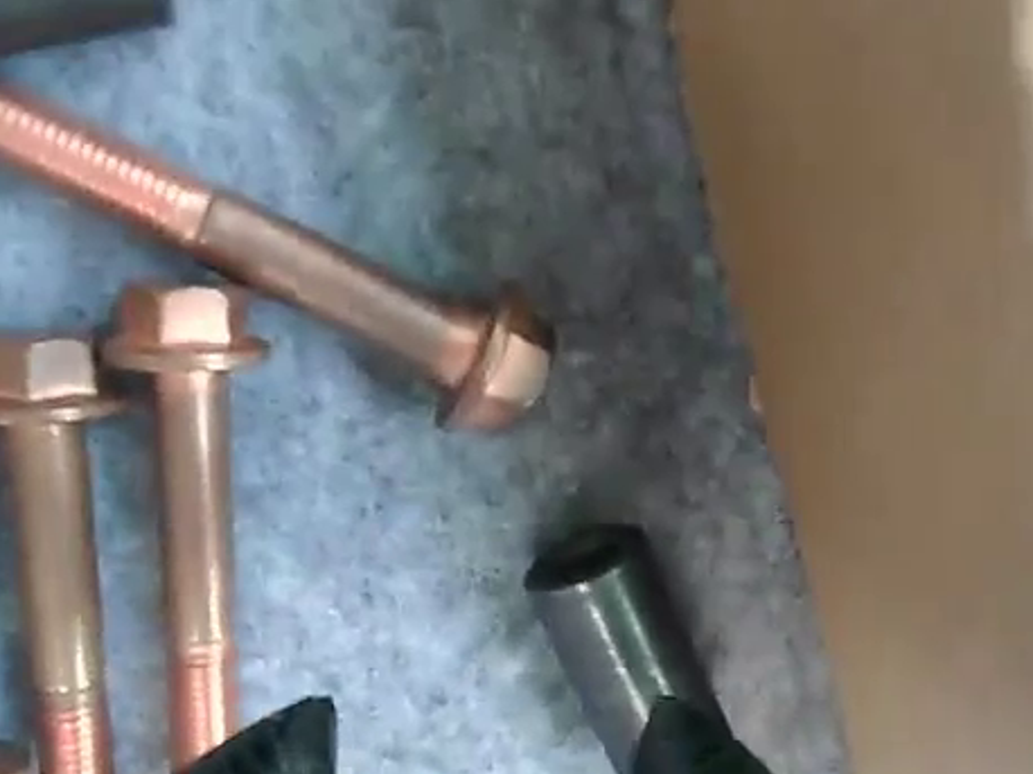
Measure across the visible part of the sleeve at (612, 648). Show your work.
Actual size: about 1.9 cm
Edge pixels: (567, 672), (682, 614)
Apparent size = sqrt((682 - 567)^2 + (672 - 614)^2) = 129 px
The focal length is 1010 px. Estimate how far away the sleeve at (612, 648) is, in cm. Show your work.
Distance from the camera = focal length * actual size / apparent size = 1010 * 1.9 / 129 = 14.9 cm
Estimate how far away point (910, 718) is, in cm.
13.7
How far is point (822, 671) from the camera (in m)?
0.17
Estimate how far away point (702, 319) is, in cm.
14.5
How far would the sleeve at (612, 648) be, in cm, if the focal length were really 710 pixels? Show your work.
Distance from the camera = focal length * actual size / apparent size = 710 * 1.9 / 129 = 10.5 cm
